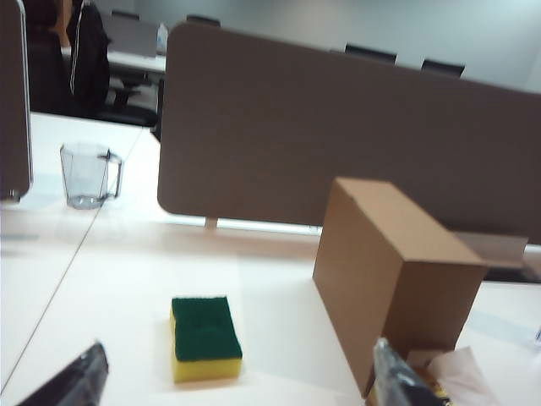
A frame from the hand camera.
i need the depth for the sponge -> About 0.403 metres
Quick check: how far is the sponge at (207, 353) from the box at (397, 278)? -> About 0.209 metres
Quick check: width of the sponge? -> About 0.068 metres
